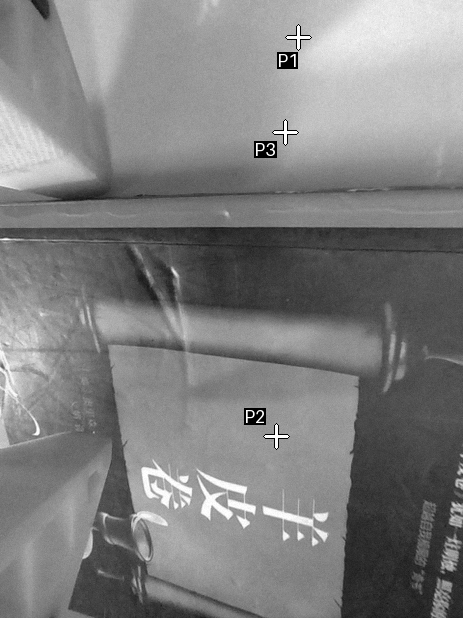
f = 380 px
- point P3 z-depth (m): 0.072
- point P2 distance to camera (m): 0.082
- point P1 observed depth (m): 0.066
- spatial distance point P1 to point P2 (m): 0.077
